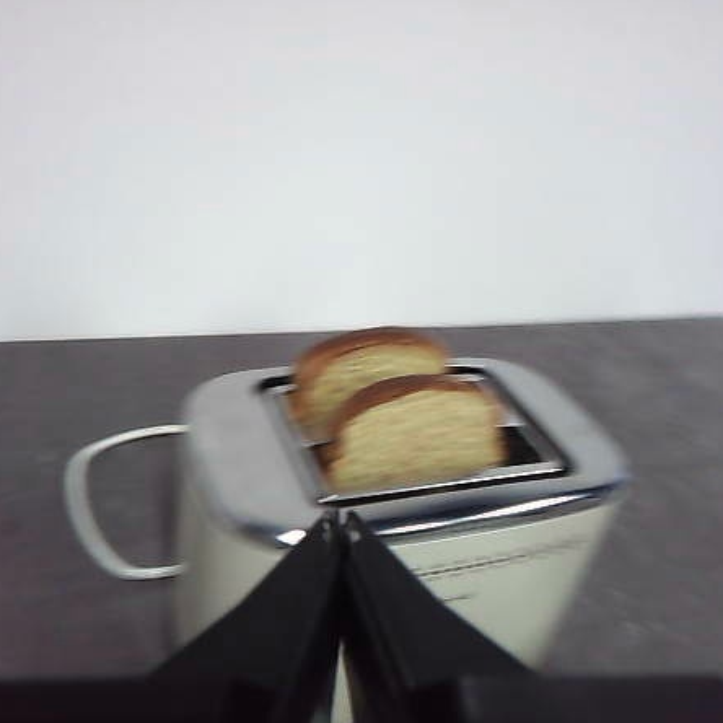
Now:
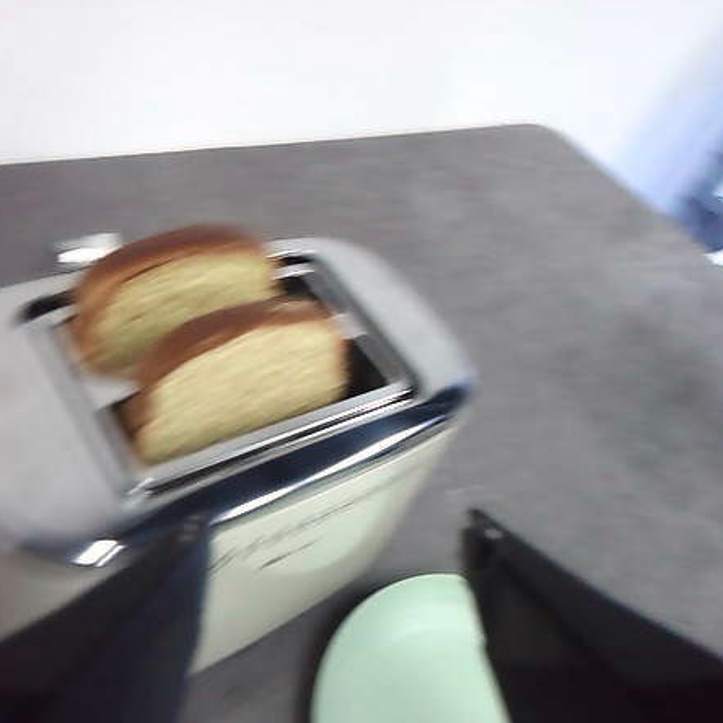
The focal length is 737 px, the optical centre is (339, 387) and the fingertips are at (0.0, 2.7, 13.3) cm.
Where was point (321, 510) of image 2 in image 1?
[478, 556]
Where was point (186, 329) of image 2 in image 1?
[370, 389]
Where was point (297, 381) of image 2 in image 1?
[460, 447]
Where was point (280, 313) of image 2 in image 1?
[446, 382]
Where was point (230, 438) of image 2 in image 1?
[402, 483]
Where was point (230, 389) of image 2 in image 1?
[404, 442]
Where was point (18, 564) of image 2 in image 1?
[237, 539]
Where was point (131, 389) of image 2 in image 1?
[328, 439]
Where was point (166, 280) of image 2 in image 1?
[361, 363]
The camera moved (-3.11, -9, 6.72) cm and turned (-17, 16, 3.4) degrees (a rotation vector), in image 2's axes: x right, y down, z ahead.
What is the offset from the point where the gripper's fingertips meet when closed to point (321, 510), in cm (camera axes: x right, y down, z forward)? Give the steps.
In image 1: (478, 556)
Lens distortion: small
Corrected for the turn = (478, 556) rotated by (17, -16, -3.4) degrees = (271, 330)
Shift in y = 330 − 510 = -180 px
Pixels from centre = 330 − 387 = -57 px
Depth = (focal length × move down − pixels from centre × move ahead) ÷ shift = (737 × (-9) − (-57) × 6.72) ÷ (-180) = (-6633 − (-383.04)) ÷ (-180) = -6249.96 ÷ (-180) = 34.7 cm
Right of the camera = (x − centre x) × depth ÷ focal length = (321 − 339) × 34.7 ÷ 737 = -0.8 cm
Down from the camera = (y − centre y) × depth ÷ focal length = (510 − 387) × 34.7 ÷ 737 = 5.8 cm
From the fingertips = (right, down, depth) − fingertips = (-0.8, 5.8, 34.7) − (0.0, 2.7, 13.3) = (-0.8, 3.1, 21.4) cm
Would closing now pinch that exact spot? no
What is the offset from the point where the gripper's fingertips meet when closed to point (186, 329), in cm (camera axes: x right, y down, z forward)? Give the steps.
In image 1: (370, 389)
Lens distortion: small
Corrected for the turn = (370, 389) rotated by (17, -16, -3.4) degrees = (149, 164)
Shift in y = 164 − 329 = -165 px
Pixels from centre = 164 − 387 = -223 px
Depth = (focal length × move down − pixels from centre × move ahead) ÷ shift = (737 × (-9) − (-223) × 6.72) ÷ (-165) = (-6633 − (-1498.56)) ÷ (-165) = -5134.44 ÷ (-165) = 31.1 cm
Right of the camera = (x − centre x) × depth ÷ focal length = (186 − 339) × 31.1 ÷ 737 = -6.5 cm
Down from the camera = (y − centre y) × depth ÷ focal length = (329 − 387) × 31.1 ÷ 737 = -2.4 cm
From the fingertips = (right, down, depth) − fingertips = (-6.5, -2.4, 31.1) − (0.0, 2.7, 13.3) = (-6.5, -5.1, 17.8) cm
Would closing now pinch that exact spot? no
